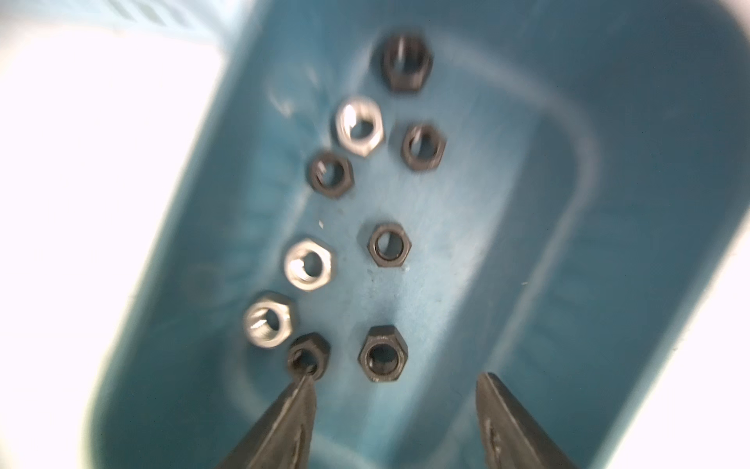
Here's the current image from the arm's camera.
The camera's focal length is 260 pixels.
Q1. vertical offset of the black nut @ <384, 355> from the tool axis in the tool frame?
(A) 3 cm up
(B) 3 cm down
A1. B

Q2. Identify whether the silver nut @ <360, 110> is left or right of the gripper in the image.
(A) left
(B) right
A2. A

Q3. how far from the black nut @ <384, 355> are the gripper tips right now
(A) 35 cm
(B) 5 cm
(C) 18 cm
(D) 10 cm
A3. B

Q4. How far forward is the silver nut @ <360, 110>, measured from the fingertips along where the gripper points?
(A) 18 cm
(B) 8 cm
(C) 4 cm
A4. B

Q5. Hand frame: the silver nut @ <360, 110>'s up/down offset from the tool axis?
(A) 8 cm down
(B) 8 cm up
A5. B

